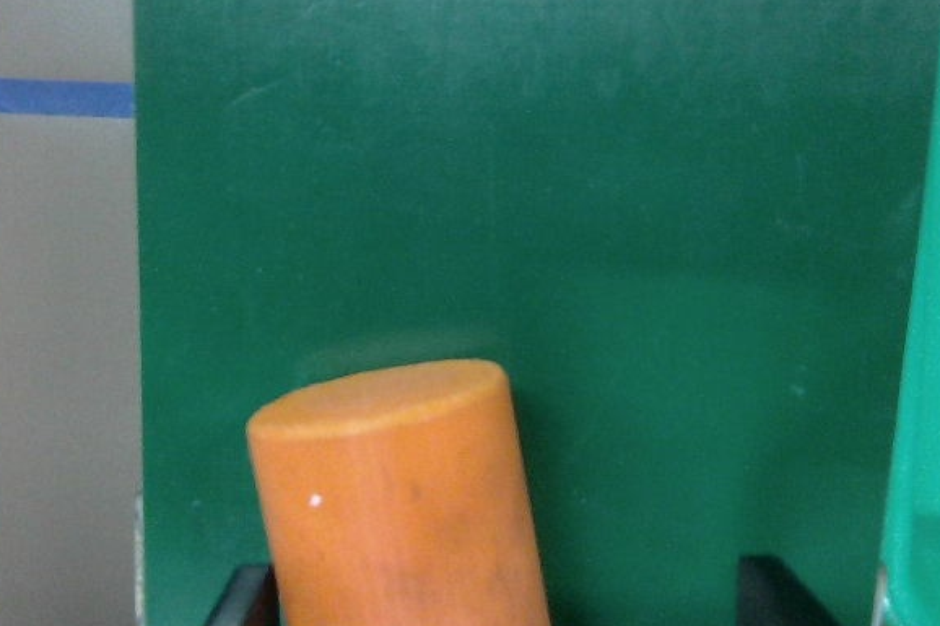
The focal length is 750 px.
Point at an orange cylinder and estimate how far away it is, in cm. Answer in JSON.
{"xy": [391, 483], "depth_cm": 11.7}
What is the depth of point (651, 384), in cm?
14.8
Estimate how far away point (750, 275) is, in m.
0.14
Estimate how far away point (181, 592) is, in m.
0.16
